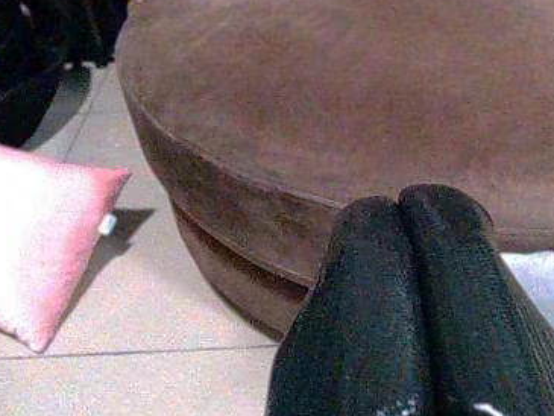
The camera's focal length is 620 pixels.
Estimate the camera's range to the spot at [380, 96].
55.1 centimetres
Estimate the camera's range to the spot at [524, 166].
49.5 centimetres
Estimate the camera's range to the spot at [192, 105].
61.0 centimetres
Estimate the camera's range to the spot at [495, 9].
63.1 centimetres
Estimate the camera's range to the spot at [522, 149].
50.1 centimetres
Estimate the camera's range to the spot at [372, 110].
54.5 centimetres
